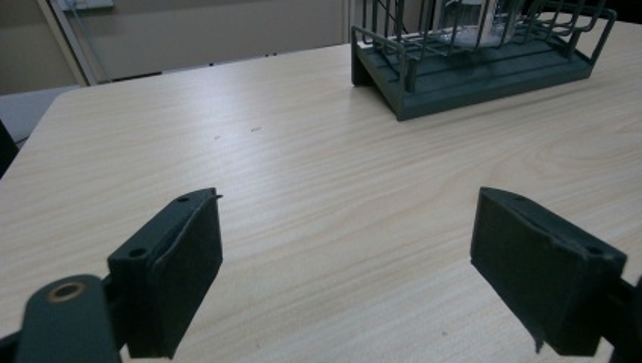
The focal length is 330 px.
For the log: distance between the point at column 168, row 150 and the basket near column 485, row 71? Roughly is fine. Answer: 0.30 metres
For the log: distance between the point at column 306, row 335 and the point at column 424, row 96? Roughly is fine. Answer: 0.23 metres
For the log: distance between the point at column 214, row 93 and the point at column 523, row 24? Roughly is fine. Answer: 0.35 metres
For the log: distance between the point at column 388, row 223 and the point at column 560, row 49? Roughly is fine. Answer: 0.31 metres
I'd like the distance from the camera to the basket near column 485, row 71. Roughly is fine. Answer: 0.31 metres
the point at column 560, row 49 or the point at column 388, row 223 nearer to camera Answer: the point at column 388, row 223
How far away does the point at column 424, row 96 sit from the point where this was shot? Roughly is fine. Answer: 0.29 metres
